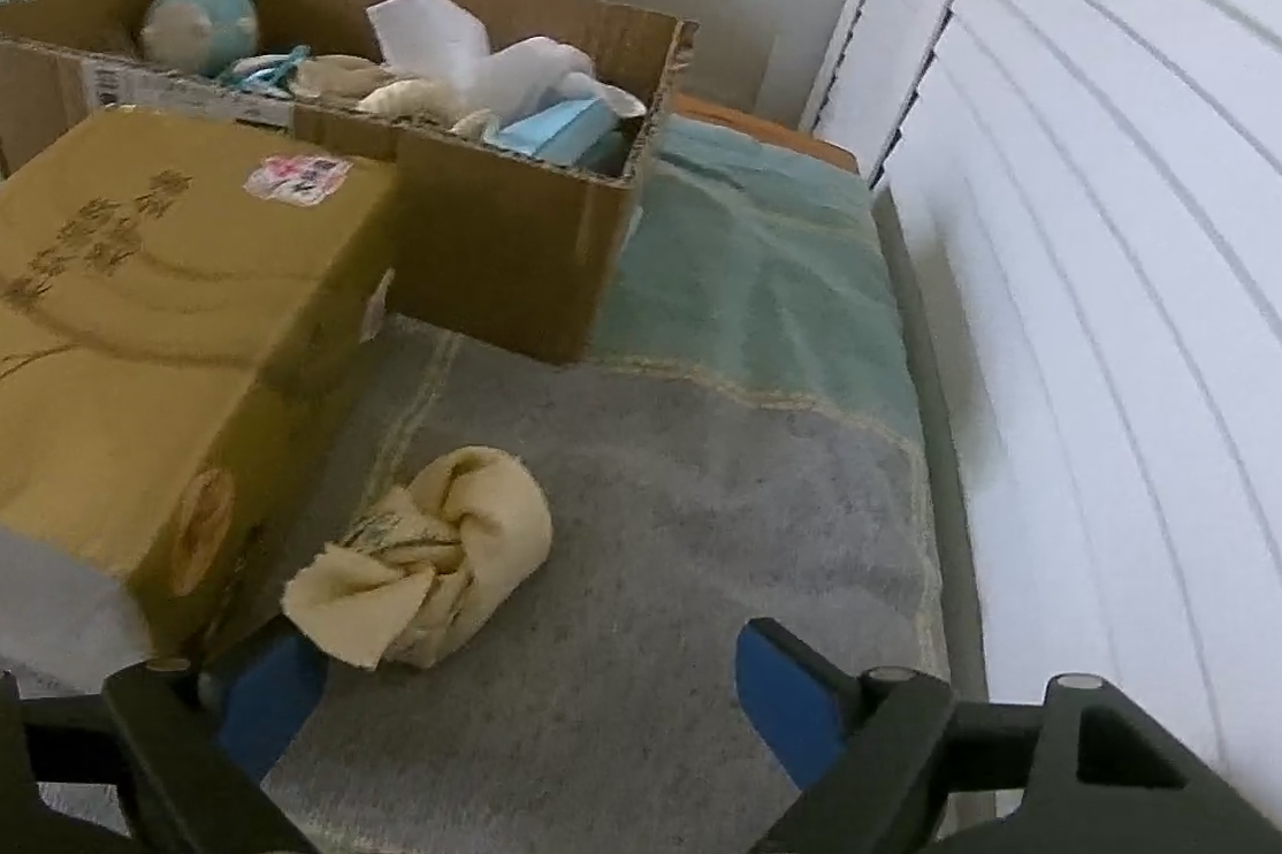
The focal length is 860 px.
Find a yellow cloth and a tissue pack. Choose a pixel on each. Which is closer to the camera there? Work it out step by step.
Yellow cloth: pixel (426, 557), depth ≈ 16.8 cm
Tissue pack: pixel (104, 373), depth ≈ 13.9 cm
Depths: 13.9 < 16.8
Closer to the camera: tissue pack
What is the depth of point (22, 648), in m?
0.15
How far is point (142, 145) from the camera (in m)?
0.19
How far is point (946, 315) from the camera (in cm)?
31.1
